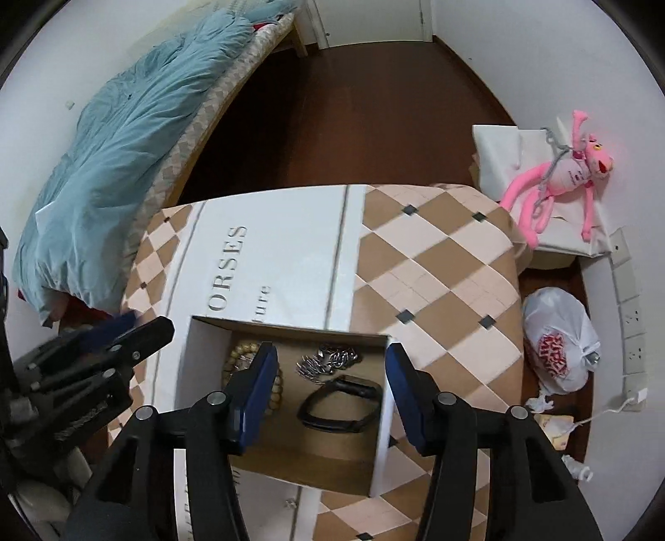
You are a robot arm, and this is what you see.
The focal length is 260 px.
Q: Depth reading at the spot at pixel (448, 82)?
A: 39.9 inches
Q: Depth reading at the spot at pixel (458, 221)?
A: 10.0 inches
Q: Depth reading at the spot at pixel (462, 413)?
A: 2.5 inches
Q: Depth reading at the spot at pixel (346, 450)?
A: 8.0 inches
